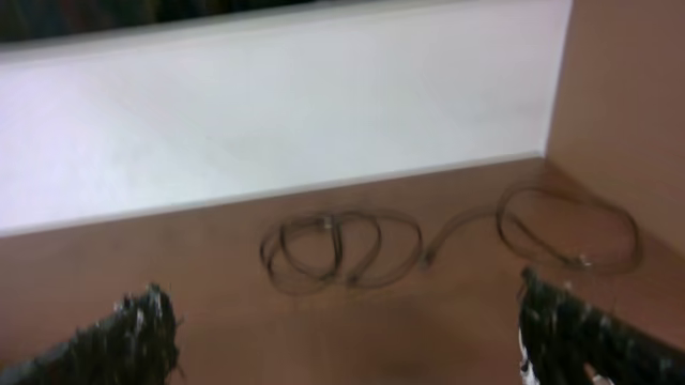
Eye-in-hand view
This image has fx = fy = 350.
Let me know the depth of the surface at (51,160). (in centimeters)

72.7 cm

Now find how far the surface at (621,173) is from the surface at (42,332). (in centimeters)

103.1 cm

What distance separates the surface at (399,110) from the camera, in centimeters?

75.3 cm

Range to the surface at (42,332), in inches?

22.1 in

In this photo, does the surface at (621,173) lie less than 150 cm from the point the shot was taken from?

Yes

